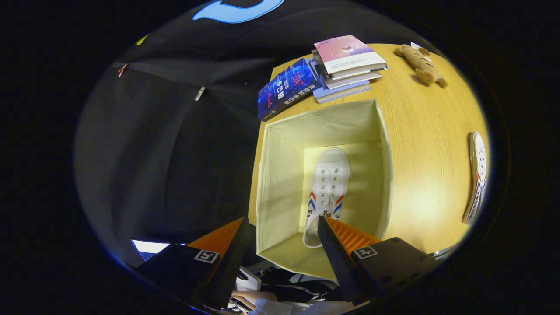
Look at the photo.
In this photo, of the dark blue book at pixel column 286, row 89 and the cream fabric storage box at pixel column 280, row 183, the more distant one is the dark blue book.
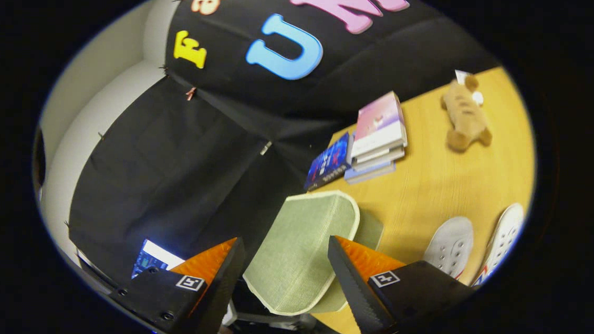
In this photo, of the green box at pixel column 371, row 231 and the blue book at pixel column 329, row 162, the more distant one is the blue book.
